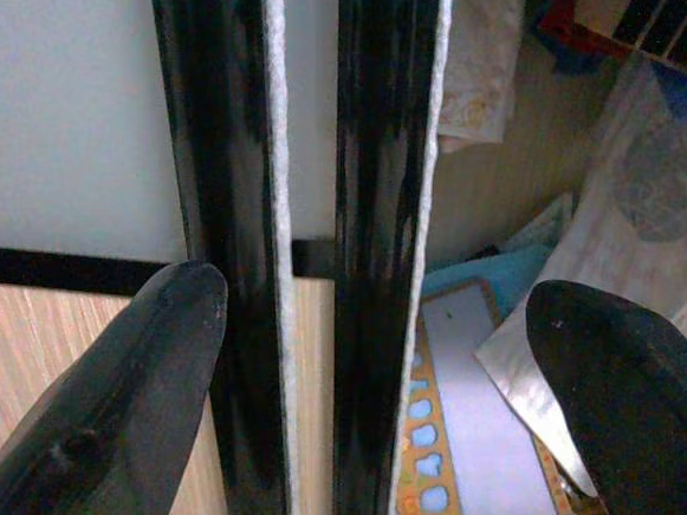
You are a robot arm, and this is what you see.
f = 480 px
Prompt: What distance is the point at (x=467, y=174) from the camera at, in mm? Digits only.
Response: 692

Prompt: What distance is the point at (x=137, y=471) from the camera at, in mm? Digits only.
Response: 63

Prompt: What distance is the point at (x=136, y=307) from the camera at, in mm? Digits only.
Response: 77

